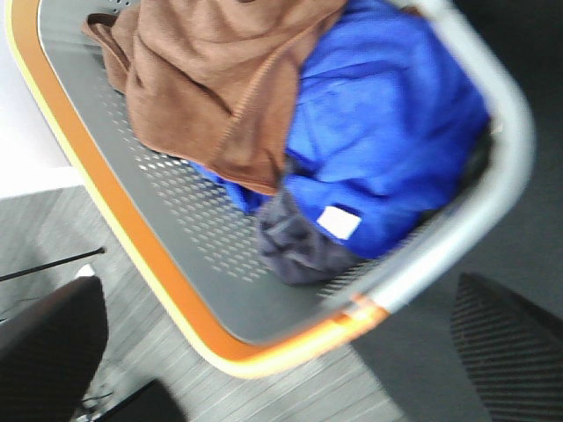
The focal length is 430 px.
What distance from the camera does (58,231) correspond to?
232.3 centimetres

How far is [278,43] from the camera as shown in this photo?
13.68 inches

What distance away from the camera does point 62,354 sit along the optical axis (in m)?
0.10

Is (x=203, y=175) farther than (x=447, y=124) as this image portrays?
Yes

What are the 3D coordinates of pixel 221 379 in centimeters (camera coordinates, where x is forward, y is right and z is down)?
(177.4, -23.8, 76.2)

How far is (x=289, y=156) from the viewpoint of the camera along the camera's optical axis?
1.271 ft

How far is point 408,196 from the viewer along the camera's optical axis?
13.30 inches

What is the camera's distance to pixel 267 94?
0.34 meters

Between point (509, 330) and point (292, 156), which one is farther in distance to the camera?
point (292, 156)

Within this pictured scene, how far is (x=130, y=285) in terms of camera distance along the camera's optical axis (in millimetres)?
1990

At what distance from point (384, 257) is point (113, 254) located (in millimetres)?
1904

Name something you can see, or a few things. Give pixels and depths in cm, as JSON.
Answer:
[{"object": "blue cloth", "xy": [387, 132], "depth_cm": 31.6}, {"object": "grey perforated basket", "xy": [265, 334], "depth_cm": 31.4}, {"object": "brown plush towel", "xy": [212, 88], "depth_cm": 39.1}, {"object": "dark grey cloth", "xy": [290, 247], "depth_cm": 38.6}, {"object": "small white tag", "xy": [339, 222], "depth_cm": 36.0}]

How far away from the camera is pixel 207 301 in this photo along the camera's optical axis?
33.1 centimetres

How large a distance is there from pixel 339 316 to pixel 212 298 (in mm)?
125

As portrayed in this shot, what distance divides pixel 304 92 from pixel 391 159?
0.10m

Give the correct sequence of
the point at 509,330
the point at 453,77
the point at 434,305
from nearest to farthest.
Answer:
the point at 509,330 → the point at 453,77 → the point at 434,305

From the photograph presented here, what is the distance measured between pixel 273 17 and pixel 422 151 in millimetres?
152

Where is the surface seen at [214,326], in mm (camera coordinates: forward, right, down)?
(317, -48, 98)
